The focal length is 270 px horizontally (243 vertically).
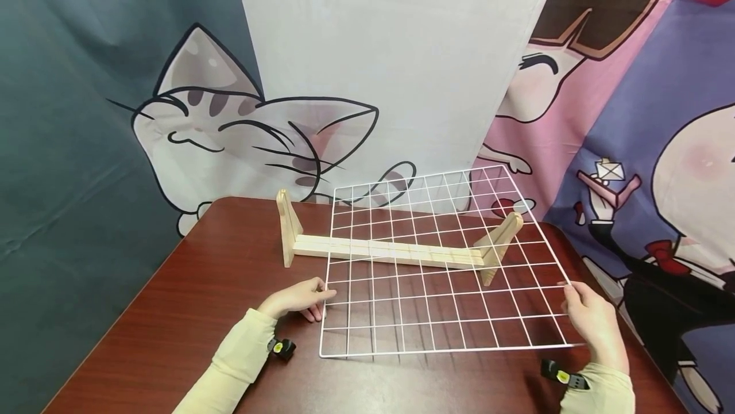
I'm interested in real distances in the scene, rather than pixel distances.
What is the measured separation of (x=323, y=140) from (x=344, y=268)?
33.9 cm

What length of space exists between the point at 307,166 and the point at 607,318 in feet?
2.18

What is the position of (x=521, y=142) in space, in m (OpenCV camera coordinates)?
(0.357, -0.170, 0.627)

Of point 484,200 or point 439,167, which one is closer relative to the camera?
point 439,167

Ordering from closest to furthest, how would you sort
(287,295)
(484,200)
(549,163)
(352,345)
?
1. (287,295)
2. (352,345)
3. (549,163)
4. (484,200)

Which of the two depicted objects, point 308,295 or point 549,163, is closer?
point 308,295

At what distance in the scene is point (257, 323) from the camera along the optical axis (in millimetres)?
396

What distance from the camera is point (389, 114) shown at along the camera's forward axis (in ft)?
1.94

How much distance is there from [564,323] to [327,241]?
485 millimetres

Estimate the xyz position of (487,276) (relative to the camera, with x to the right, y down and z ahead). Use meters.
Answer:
(0.262, 0.168, 0.592)

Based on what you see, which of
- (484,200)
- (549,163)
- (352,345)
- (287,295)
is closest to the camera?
(287,295)

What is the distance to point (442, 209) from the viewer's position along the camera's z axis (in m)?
0.80

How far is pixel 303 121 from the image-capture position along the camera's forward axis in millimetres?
608

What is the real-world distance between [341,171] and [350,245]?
23.0cm

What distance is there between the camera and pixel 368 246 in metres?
0.64

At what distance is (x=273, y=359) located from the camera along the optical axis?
460mm

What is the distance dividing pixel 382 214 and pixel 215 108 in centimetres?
49.7

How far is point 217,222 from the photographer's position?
705mm

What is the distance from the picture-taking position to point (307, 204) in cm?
79.0

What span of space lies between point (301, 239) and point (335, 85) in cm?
38.1

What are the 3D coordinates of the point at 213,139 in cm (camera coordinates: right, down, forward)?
(-36.6, -17.7, 63.0)

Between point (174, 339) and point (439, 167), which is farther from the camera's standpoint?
point (439, 167)

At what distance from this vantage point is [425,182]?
2.369ft
